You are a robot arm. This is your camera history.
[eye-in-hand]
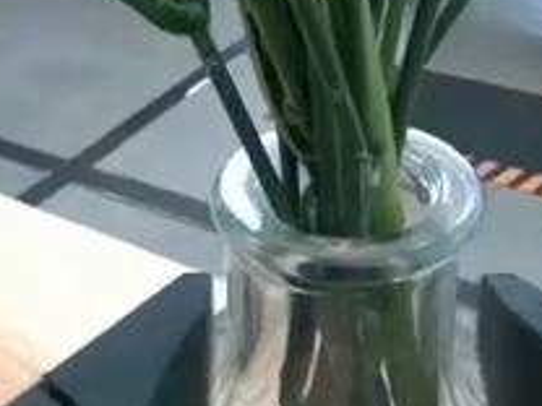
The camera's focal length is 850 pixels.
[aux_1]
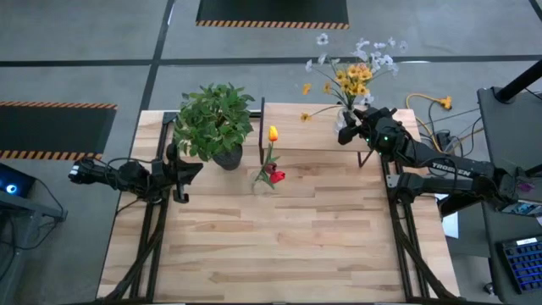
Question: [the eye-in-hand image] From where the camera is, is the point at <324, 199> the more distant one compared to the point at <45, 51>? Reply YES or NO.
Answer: NO

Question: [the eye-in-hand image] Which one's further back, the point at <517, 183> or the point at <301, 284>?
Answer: the point at <517, 183>

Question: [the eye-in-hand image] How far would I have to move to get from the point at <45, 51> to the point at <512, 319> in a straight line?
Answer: 273.0 cm

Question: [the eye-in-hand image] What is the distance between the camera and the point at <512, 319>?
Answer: 9.3 cm

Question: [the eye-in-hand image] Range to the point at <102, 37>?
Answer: 273.7 cm

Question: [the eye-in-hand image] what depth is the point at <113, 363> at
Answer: 8.0 cm

